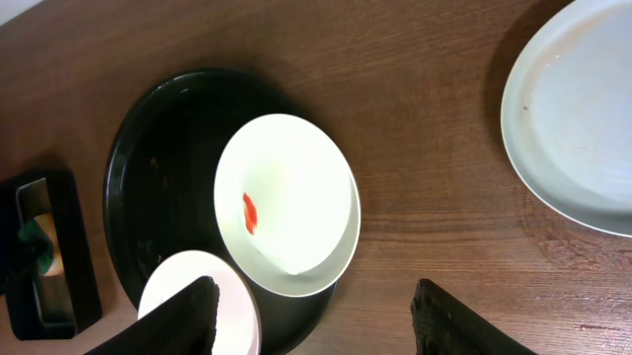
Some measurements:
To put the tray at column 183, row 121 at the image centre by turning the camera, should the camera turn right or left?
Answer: left
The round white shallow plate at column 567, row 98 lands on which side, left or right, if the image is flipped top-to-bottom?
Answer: right
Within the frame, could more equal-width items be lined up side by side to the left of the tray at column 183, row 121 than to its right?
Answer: no
